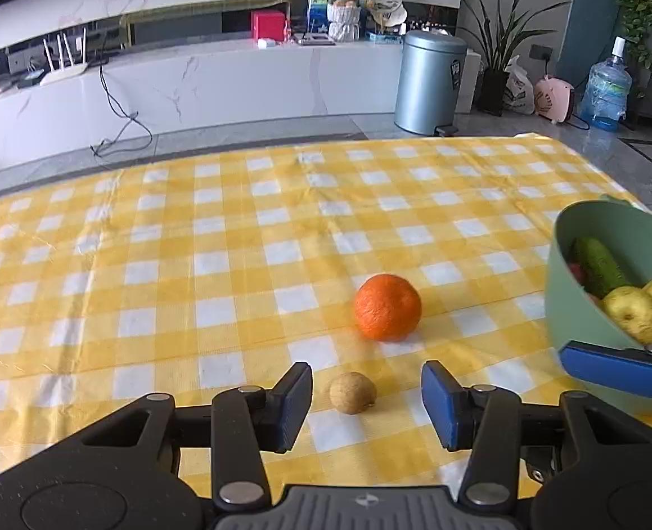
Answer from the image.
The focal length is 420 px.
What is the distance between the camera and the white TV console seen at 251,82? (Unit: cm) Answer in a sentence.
From the lens, the white TV console seen at 251,82 is about 154.1 cm away.
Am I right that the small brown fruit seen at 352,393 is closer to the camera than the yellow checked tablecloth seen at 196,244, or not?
yes
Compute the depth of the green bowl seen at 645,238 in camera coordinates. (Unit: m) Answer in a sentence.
The camera sees the green bowl seen at 645,238 at a depth of 0.308 m.
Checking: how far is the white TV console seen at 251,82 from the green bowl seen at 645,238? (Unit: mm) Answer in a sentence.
The white TV console seen at 251,82 and the green bowl seen at 645,238 sit about 1538 mm from each other.
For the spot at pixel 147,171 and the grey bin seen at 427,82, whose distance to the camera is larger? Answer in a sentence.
In terms of distance to the camera, between the spot at pixel 147,171 and the grey bin seen at 427,82 the larger belongs to the grey bin seen at 427,82.
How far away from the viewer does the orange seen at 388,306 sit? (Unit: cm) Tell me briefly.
The orange seen at 388,306 sits 27.3 cm from the camera.
